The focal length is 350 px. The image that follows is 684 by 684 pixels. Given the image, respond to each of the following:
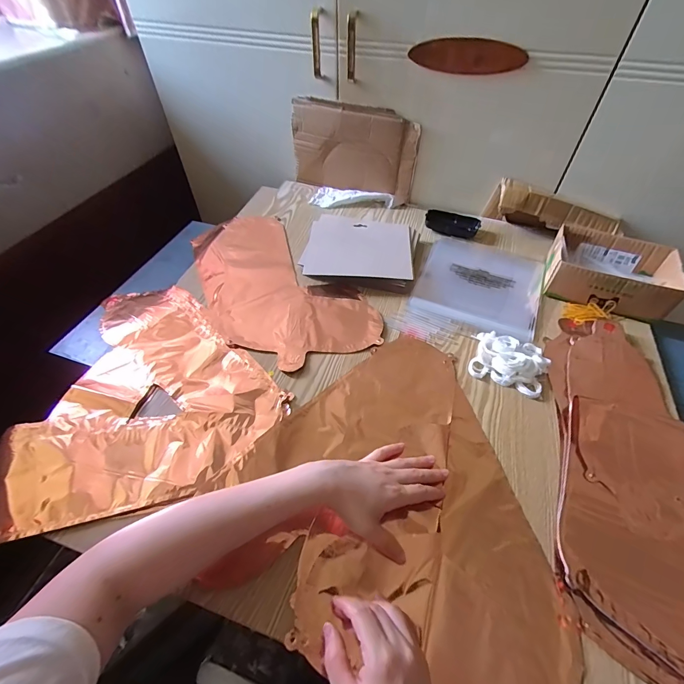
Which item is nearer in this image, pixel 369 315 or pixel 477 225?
pixel 369 315

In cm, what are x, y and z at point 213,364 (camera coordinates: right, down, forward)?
(-19.3, 3.4, 53.1)

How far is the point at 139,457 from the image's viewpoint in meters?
0.45

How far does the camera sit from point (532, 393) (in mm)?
496

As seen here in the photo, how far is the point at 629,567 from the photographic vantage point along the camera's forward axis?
364 millimetres

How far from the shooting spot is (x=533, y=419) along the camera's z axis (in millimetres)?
475

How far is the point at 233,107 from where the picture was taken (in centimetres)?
115.2

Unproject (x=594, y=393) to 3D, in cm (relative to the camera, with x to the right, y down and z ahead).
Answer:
(35.4, 7.2, 49.5)

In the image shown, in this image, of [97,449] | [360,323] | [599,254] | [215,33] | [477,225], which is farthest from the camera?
[215,33]

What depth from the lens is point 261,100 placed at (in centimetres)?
120.2

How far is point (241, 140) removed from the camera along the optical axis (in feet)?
4.00

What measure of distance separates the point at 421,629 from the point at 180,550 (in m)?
0.23

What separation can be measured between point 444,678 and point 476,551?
111mm

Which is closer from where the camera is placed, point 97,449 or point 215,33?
point 97,449

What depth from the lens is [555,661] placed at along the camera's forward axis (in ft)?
1.05

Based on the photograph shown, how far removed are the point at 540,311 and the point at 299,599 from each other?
1.818 ft

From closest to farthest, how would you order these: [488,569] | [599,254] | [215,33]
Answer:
[488,569] → [599,254] → [215,33]

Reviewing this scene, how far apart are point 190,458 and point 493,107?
31.06 inches

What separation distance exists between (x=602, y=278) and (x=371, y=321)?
14.78 inches

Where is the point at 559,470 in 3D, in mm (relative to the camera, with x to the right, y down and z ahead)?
(264, 156, 430)

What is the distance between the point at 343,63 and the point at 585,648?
0.92 m

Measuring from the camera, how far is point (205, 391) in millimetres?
502
